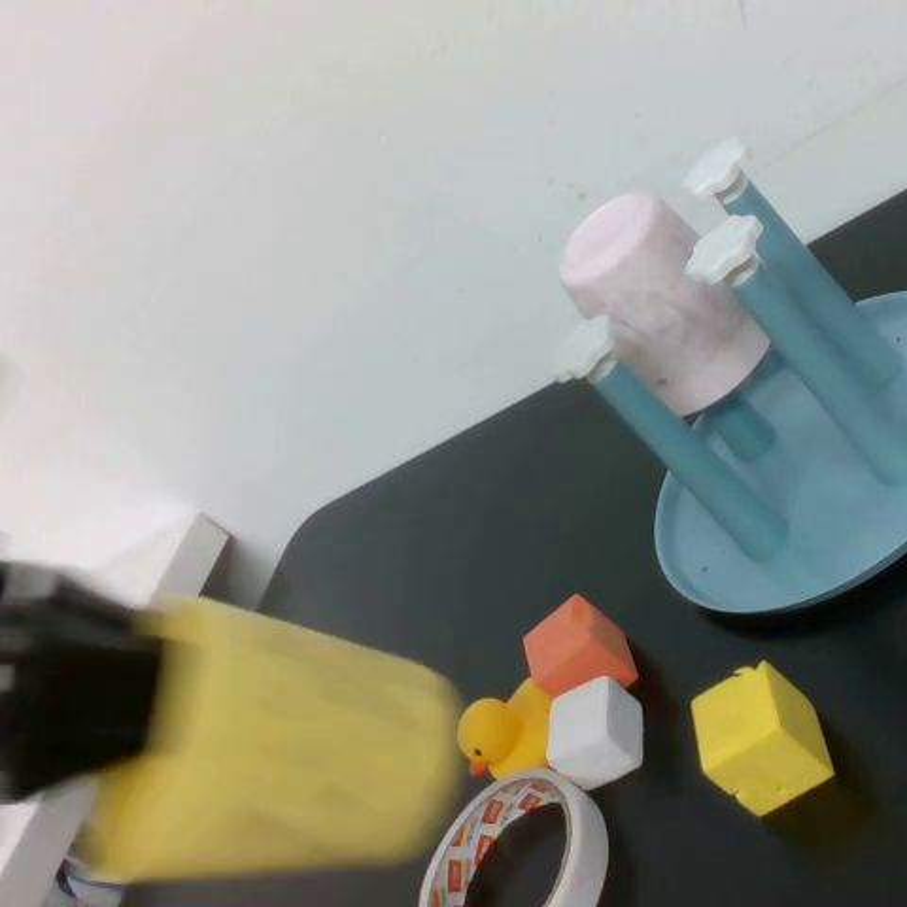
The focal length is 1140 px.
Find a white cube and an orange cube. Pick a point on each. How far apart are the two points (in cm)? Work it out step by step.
White cube: at (594, 747), depth ≈ 48.0 cm
Orange cube: at (577, 647), depth ≈ 50.9 cm
Difference in the image plane ≈ 3.8 cm
Depth difference = 50.9 - 48.0 = 2.9 cm
Total distance = sqrt(difference in the image plane^2 + depth difference^2) = sqrt(3.8^2 + 2.9^2) = 4.8 cm
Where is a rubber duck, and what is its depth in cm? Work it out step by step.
Pixel: (501, 735)
Edge pixels: (499, 699), (516, 769)
Apparent span = sqrt((516 - 499)^2 + (769 - 699)^2) = 72 px
Real span ≈ 3.4 cm
Distance from the camera = focal length * real span / apparent span = 1140 * 3.4 / 72 = 53.8 cm
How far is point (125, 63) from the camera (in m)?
0.70
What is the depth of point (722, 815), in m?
0.44
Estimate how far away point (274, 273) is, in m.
0.80
